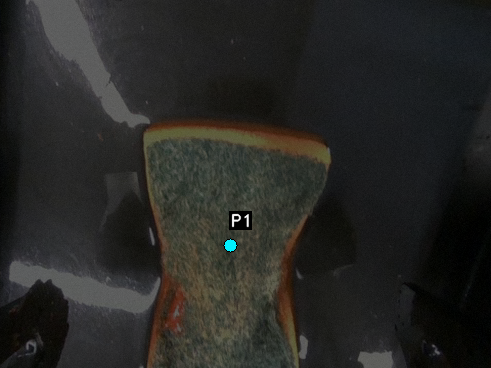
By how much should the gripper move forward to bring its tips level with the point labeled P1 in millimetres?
10 mm
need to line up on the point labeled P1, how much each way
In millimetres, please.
right by 1 mm and up by 13 mm
